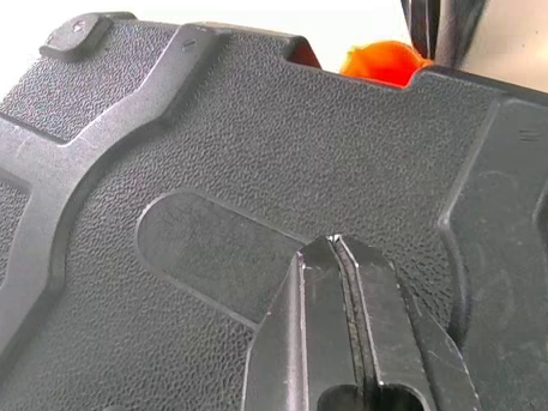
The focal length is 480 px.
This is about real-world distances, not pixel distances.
The vector from the spot at [221, 108] to the spot at [428, 372] has a length of 95 millimetres.
The distance from the camera to the spot at [221, 108] is 135 millimetres.
The spot at [528, 127] sits 104 millimetres from the camera.
Checking the spot at [137, 192] against the spot at [535, 340], the farther from the camera turns out to be the spot at [137, 192].
Of the spot at [428, 372] and the spot at [425, 100], the one nearer the lens is the spot at [428, 372].
The spot at [137, 192] and the spot at [438, 221] sit about 78 millimetres from each other.
The spot at [438, 221] lies at roughly 102 millimetres from the camera.
